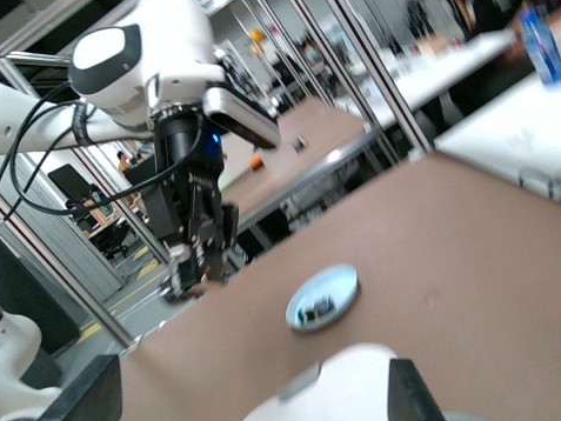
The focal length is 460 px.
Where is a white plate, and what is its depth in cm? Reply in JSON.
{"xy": [336, 282], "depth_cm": 101.7}
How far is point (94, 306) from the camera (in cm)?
149.6
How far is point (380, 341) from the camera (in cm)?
78.2
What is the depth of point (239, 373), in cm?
96.7
